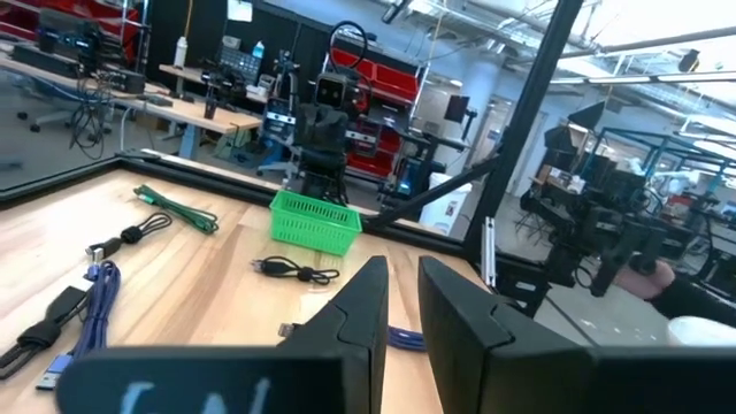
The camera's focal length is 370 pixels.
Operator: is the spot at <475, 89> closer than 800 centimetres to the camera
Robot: yes
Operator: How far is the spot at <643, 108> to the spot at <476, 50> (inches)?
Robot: ~86.8 inches
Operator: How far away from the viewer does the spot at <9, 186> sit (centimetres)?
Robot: Around 46.4 centimetres.
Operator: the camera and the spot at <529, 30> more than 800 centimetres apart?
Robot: no
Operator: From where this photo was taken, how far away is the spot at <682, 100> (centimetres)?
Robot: 438.9 centimetres.
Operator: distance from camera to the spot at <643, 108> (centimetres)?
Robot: It's 461.5 centimetres away.
